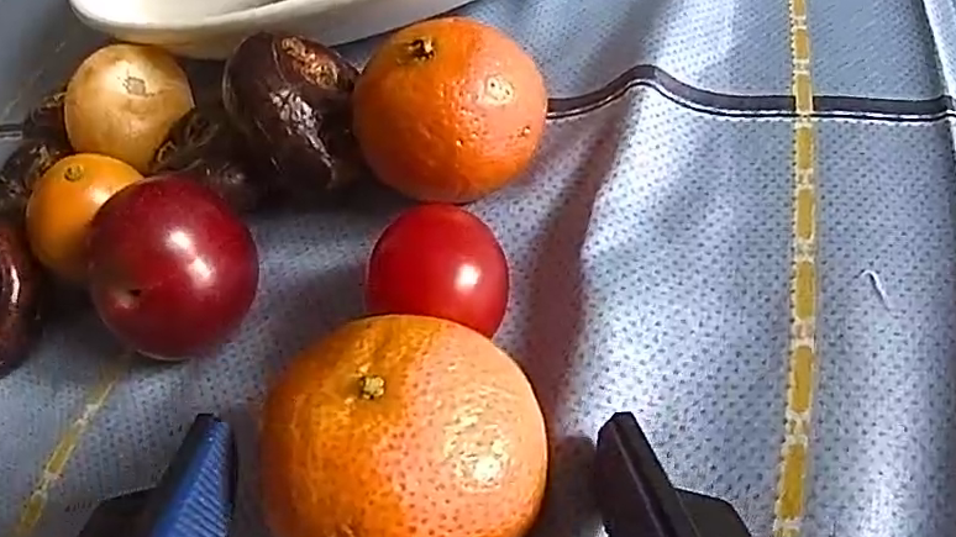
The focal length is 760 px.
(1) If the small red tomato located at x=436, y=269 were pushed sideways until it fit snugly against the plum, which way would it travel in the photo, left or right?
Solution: left
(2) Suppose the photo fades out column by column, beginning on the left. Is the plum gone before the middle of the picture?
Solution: yes
